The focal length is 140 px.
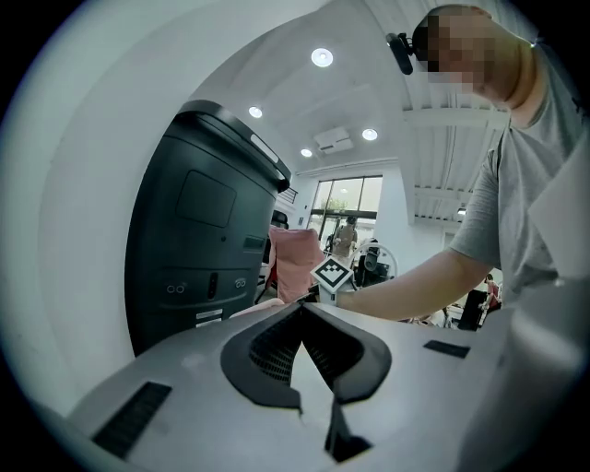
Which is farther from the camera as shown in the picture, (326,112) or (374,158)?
(374,158)

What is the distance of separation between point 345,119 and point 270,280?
4958mm

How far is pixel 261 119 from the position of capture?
427.5cm

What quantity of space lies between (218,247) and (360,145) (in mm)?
5803

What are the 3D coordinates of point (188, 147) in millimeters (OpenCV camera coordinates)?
(-269, -218, 259)

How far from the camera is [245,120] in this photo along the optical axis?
433.6 cm

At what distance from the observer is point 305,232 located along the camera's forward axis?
985mm

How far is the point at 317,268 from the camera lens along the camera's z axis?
280 millimetres

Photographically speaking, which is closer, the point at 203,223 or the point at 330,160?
the point at 203,223

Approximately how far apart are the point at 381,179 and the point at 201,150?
6.39 metres

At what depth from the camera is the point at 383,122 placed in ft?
9.85

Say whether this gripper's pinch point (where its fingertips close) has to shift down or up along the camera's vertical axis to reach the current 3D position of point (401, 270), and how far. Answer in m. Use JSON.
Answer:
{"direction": "down", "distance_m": 1.066}

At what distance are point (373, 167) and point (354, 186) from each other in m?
1.20

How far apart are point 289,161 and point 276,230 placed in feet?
21.81

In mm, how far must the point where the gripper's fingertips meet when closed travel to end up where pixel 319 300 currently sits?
147

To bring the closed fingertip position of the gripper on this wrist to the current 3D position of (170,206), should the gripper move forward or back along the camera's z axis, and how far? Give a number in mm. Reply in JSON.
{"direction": "forward", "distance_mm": 148}

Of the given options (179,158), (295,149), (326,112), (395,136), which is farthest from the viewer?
(295,149)

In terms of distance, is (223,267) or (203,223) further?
(223,267)

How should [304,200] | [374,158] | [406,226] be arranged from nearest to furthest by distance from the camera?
1. [406,226]
2. [374,158]
3. [304,200]

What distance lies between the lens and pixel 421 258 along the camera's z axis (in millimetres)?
3450

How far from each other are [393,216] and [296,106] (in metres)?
4.86

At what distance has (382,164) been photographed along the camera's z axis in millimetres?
4665

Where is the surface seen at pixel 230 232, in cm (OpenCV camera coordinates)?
(-21.0, -0.9, 41.6)

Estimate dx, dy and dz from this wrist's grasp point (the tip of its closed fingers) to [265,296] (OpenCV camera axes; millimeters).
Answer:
(-362, 638, 1374)

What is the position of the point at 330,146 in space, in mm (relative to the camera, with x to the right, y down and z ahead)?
(1336, -3603, 4959)

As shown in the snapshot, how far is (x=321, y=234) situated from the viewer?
21.826 feet

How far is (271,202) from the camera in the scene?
1.878 ft
